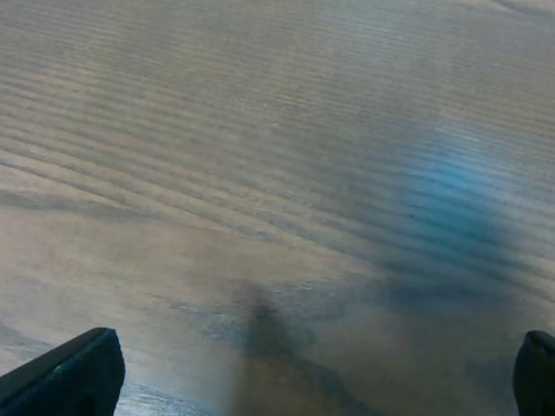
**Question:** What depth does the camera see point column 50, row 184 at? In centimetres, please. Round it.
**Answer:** It's 21 centimetres away.

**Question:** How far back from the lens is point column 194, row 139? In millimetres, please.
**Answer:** Looks like 219 millimetres.

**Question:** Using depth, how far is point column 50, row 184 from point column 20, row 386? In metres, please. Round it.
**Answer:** 0.16 metres

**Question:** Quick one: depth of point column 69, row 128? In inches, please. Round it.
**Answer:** Estimated at 9 inches.

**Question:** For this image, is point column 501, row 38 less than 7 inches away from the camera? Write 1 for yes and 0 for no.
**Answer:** 0

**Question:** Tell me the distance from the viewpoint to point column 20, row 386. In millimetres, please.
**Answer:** Maybe 71 millimetres.

